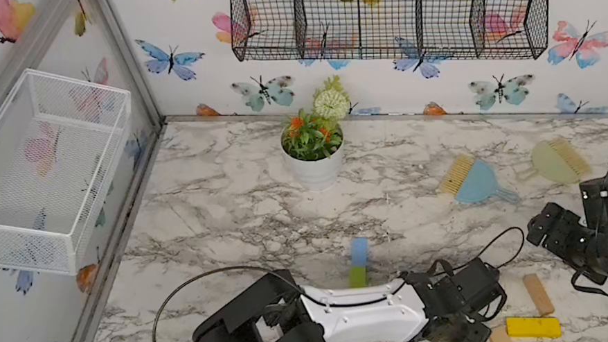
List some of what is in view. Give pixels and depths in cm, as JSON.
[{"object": "potted plant white pot", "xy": [312, 142], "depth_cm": 97.6}, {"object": "yellow block", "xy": [516, 325], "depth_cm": 90.8}]
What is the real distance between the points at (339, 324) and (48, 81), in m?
0.579
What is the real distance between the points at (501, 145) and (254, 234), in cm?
57.7
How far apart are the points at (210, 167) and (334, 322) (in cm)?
72.4
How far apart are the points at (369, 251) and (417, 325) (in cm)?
40.0
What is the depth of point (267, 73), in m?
1.192
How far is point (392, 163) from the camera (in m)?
1.155
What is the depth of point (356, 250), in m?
1.011
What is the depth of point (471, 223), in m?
1.050
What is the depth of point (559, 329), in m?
0.904
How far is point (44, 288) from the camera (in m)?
0.854
